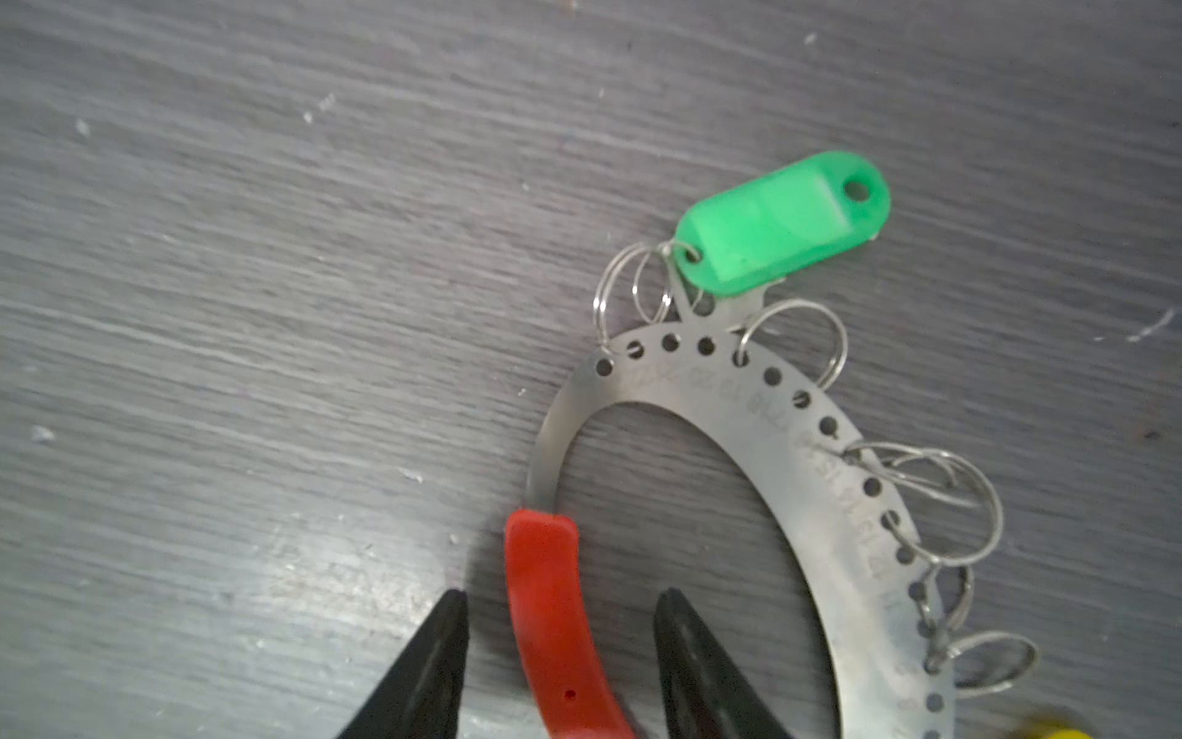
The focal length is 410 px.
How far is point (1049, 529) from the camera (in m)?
0.099
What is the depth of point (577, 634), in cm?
9.5
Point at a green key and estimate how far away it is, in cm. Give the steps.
Position in the image: (814, 209)
Edges: (678, 264), (884, 181)
Apparent size = √((884 - 678)² + (264 - 181)²) = 222 px
Actual size ≈ 4.9 cm
Depth = focal length · actual size / apparent size = 410 · 4.9 / 222 = 9.0 cm
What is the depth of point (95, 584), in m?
0.103
